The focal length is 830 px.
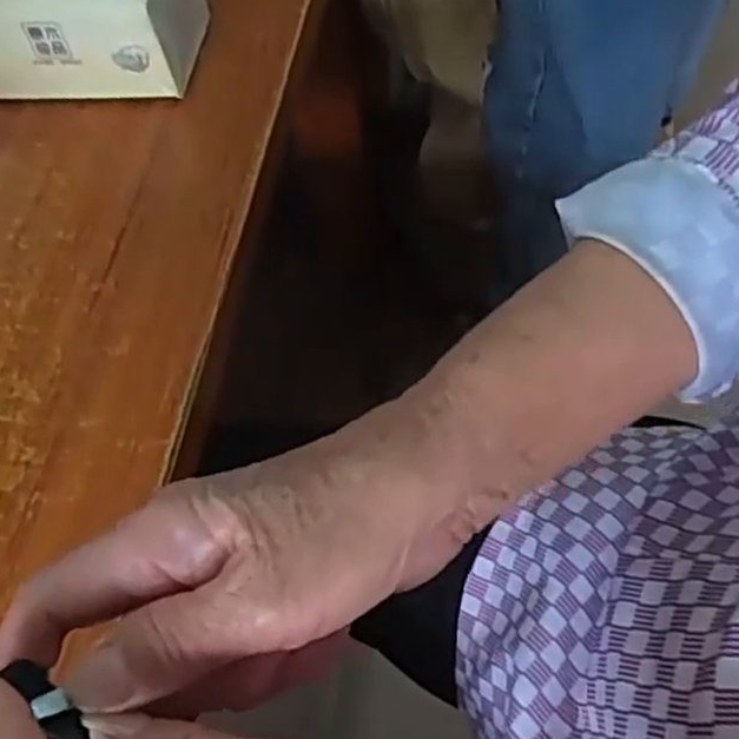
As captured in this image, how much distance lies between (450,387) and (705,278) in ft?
0.31

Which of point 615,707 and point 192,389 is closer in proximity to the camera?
point 615,707

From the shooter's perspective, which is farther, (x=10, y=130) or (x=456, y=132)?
(x=456, y=132)

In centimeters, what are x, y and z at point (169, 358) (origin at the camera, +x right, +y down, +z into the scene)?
(-9.4, -0.5, 38.5)

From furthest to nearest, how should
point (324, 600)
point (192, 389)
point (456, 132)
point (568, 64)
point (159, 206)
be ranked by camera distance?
1. point (456, 132)
2. point (568, 64)
3. point (159, 206)
4. point (192, 389)
5. point (324, 600)

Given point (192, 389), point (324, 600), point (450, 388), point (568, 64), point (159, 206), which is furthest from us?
point (568, 64)

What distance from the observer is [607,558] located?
1.292ft

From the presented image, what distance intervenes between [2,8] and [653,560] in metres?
0.43

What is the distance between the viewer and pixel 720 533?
327 mm

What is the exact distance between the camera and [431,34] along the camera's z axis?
771 mm

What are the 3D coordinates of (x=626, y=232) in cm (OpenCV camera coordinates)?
(8.4, -4.5, 27.3)

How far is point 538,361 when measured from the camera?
0.24m

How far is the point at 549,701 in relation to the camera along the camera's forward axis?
0.37m

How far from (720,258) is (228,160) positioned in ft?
0.91

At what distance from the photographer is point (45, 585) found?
22.1 cm

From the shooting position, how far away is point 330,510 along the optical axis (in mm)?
214

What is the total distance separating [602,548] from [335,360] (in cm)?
61.2

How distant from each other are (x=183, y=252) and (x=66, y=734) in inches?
10.41

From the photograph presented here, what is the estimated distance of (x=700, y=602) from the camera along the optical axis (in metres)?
0.30

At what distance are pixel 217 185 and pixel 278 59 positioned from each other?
9.5 cm

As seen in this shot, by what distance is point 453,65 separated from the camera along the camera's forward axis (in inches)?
31.14

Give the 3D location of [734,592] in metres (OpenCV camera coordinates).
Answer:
(0.128, 0.078, 0.296)

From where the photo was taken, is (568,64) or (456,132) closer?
(568,64)
